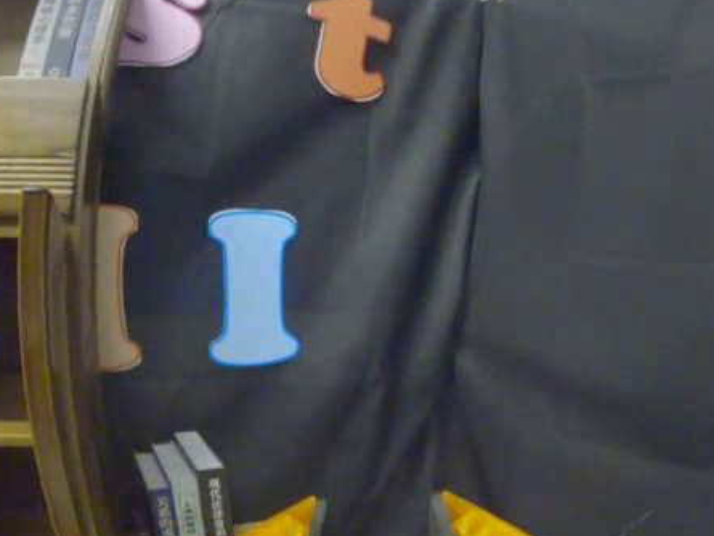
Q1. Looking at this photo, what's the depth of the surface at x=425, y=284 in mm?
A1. About 992 millimeters.

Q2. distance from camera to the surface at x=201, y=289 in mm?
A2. About 815 millimeters.

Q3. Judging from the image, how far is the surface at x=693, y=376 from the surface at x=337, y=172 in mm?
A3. About 721 millimeters.

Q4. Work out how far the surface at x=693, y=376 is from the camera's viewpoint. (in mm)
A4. About 609 millimeters.

